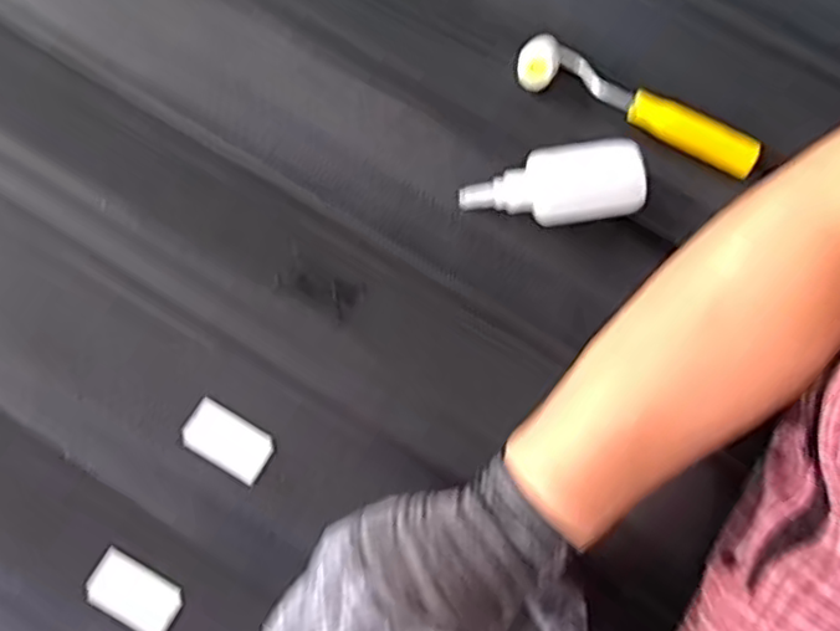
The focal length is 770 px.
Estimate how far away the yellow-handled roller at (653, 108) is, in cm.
56.5
